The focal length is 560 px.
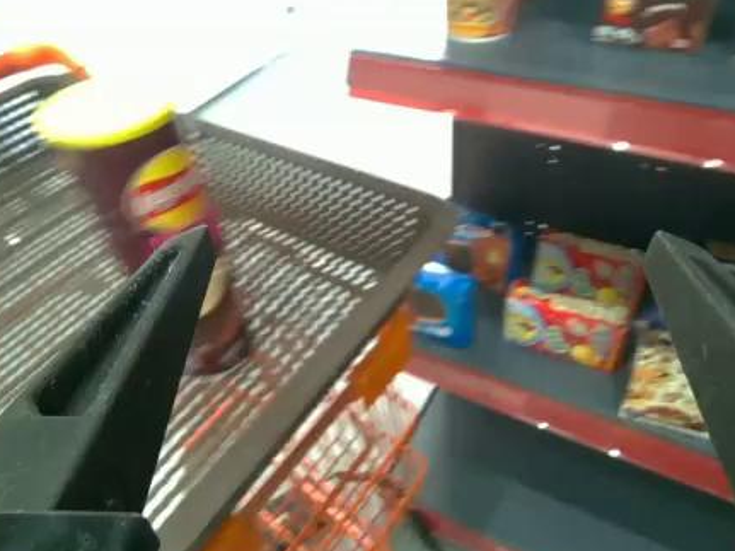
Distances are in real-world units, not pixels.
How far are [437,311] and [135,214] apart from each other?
0.492 metres

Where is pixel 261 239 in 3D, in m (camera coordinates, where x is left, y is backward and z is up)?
(0.089, -0.478, 0.030)

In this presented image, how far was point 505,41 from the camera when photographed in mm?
499

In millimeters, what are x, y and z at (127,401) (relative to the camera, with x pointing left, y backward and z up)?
(37, -88, -19)

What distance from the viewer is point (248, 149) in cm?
47.0

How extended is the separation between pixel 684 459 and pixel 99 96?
69.2 cm

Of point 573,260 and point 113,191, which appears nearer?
point 113,191

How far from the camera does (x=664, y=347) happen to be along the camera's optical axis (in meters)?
0.618

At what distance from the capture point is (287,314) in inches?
16.65

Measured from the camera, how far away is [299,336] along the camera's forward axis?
1.339ft

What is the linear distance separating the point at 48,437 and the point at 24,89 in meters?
0.613

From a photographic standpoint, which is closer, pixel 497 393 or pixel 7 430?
pixel 7 430

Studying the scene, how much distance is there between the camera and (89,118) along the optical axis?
0.874 ft

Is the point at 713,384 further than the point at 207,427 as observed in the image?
No

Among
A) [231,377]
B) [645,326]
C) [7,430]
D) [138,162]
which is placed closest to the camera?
[7,430]

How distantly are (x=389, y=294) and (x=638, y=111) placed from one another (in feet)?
0.829

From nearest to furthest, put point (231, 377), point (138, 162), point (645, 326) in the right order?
point (138, 162) < point (231, 377) < point (645, 326)

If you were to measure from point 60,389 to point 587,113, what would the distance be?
0.450 metres

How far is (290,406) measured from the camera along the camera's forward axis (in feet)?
1.057

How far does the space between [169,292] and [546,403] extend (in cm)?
67.7

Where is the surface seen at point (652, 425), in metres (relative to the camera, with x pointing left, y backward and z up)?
(-0.335, -0.653, -0.177)

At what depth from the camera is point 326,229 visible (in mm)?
457

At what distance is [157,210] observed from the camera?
0.286 meters
